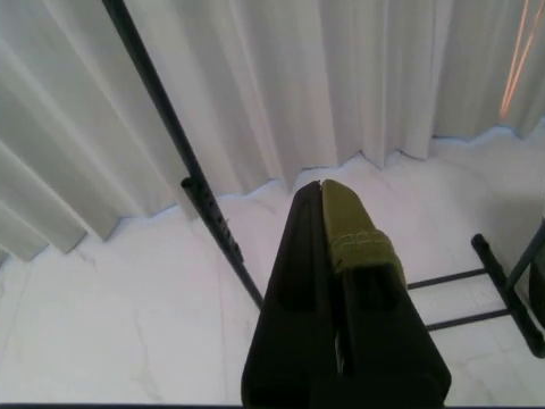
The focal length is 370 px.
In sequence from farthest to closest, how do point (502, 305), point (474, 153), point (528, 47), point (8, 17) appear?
1. point (474, 153)
2. point (528, 47)
3. point (502, 305)
4. point (8, 17)

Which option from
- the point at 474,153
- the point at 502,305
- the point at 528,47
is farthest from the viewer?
the point at 474,153

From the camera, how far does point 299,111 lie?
4.271 feet

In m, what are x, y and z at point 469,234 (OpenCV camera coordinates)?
(0.695, 0.106, 1.245)

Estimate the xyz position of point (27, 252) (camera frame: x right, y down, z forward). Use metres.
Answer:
(-1.002, 0.199, 1.546)

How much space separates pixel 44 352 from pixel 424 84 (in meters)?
1.607

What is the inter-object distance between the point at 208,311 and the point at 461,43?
4.050 feet

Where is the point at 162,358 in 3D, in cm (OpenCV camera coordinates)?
(-35.1, 49.8, 119.7)

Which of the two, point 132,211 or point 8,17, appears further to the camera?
point 132,211

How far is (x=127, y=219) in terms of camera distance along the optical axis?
1.599 meters

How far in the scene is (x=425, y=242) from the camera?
4.143ft

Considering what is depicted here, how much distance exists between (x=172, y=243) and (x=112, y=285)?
0.862 feet

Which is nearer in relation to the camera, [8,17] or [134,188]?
[8,17]

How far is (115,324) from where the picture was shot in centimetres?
130.6

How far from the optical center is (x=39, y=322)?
54.12 inches

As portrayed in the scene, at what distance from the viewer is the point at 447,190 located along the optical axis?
1.377 metres

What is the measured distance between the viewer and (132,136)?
1.220 meters

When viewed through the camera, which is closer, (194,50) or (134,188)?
(194,50)

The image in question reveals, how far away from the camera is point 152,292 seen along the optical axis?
4.451 feet

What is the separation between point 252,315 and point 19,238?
1.007 m

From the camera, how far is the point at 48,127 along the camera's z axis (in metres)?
1.194

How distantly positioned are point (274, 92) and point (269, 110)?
0.201 ft

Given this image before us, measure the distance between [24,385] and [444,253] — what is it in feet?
4.817
